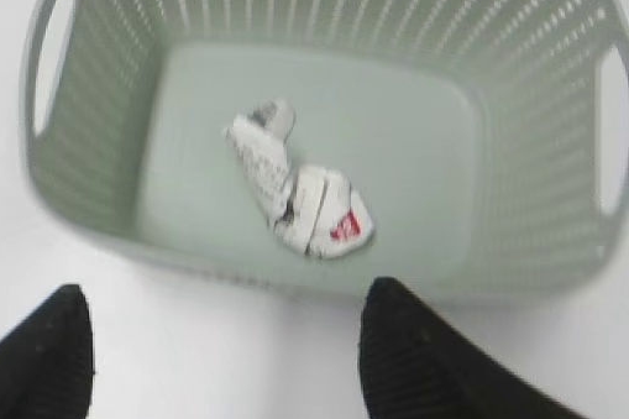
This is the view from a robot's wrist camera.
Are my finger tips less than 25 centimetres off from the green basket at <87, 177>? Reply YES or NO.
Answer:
YES
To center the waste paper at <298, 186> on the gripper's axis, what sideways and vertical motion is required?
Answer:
Shift 3.3 centimetres right and 3.1 centimetres down.
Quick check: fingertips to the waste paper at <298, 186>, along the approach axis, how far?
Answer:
Close to 14.8 centimetres.
